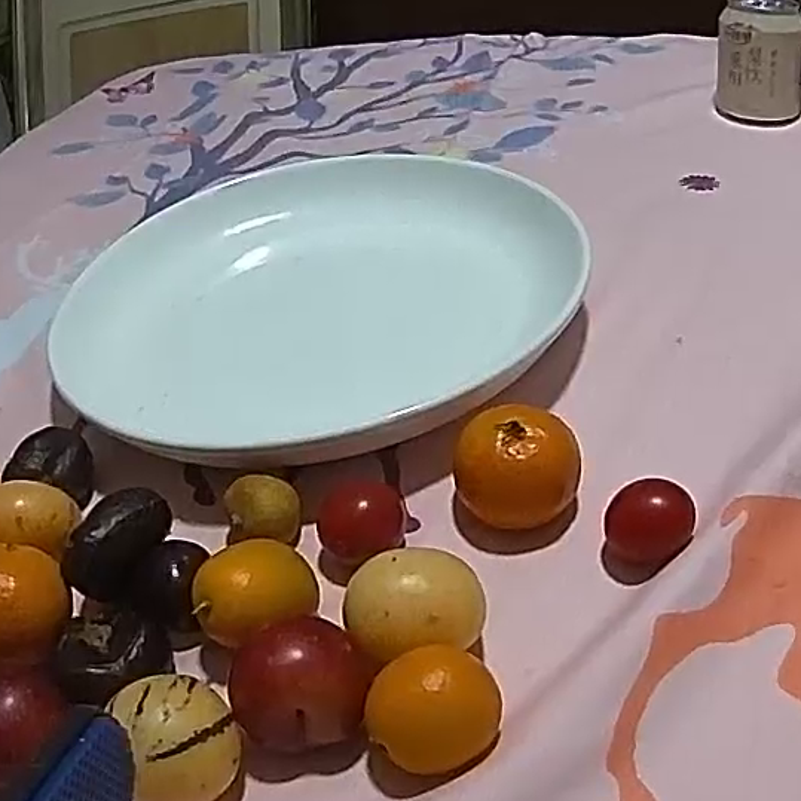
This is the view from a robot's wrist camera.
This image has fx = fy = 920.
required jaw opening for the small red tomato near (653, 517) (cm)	3
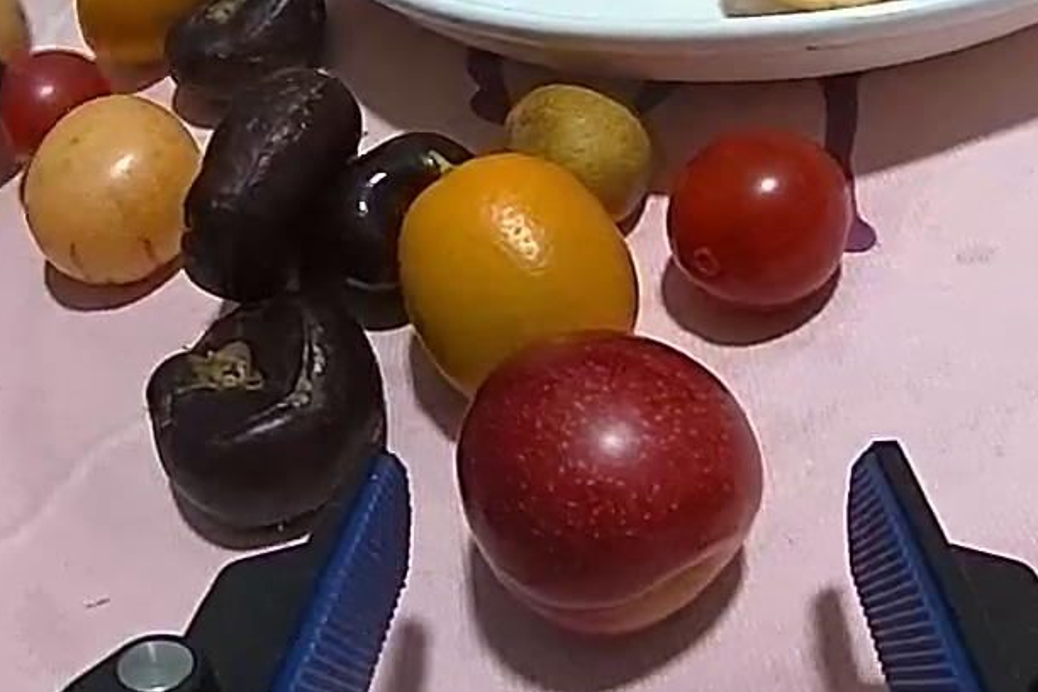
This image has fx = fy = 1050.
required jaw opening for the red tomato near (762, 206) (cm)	3
